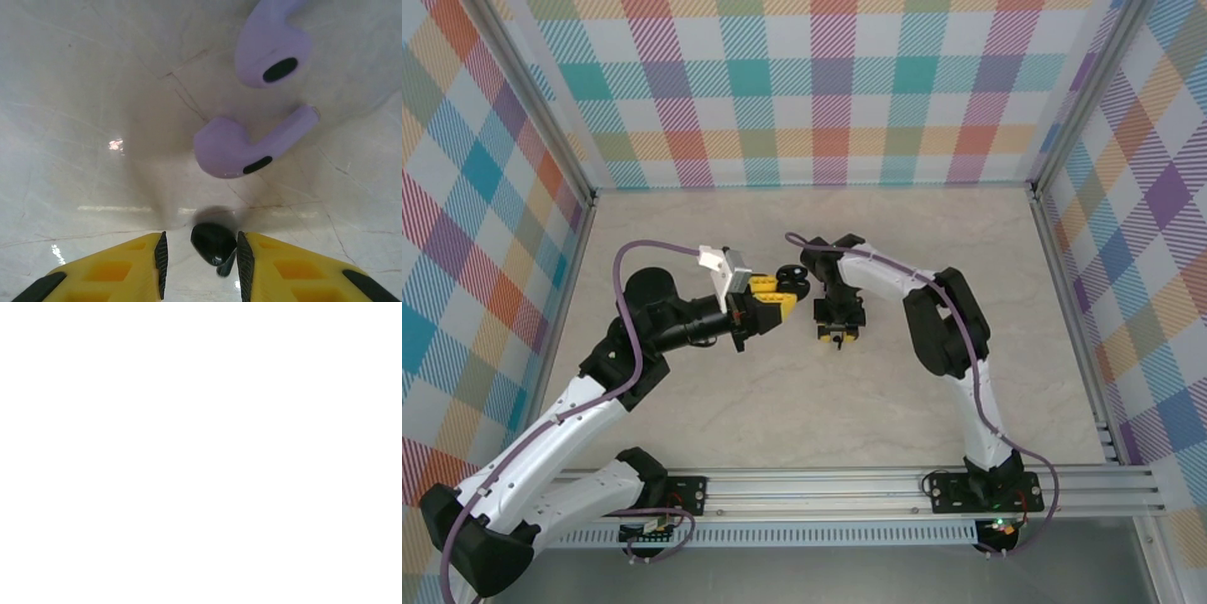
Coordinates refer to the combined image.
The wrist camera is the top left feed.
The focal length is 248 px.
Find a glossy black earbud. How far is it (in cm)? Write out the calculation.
Pixel: (213, 240)
Endpoints: (202, 258), (231, 232)
Size in the image = sqrt((231 - 202)^2 + (258 - 232)^2) = 39 px
Actual size: about 1.4 cm
Distance from the camera = focal length * actual size / size in the image = 248 * 1.4 / 39 = 8.9 cm
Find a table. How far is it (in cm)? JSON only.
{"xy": [95, 94], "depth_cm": 6.7}
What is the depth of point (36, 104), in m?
0.07
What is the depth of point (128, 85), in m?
0.07
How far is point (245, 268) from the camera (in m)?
0.08
